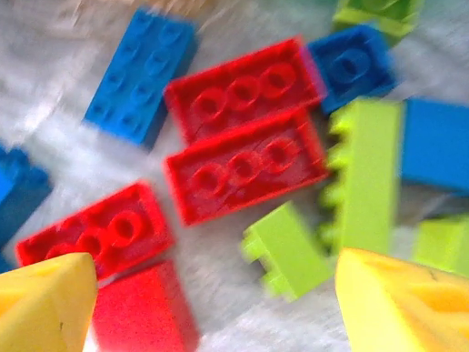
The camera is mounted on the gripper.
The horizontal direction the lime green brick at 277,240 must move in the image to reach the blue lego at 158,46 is left.
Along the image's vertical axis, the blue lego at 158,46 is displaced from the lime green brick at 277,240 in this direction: up.
